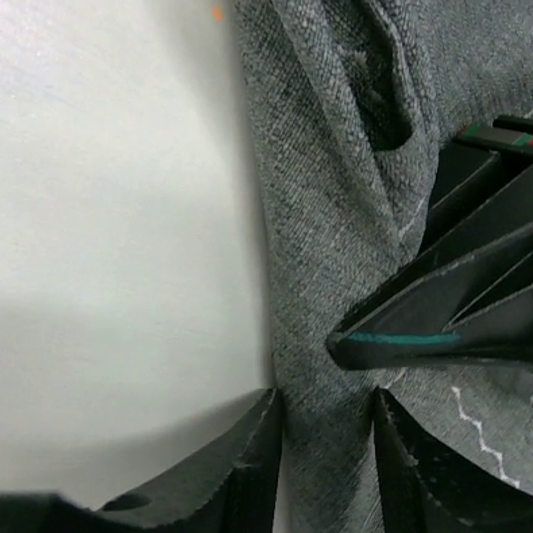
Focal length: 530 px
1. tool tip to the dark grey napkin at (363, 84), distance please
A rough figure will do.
3 in
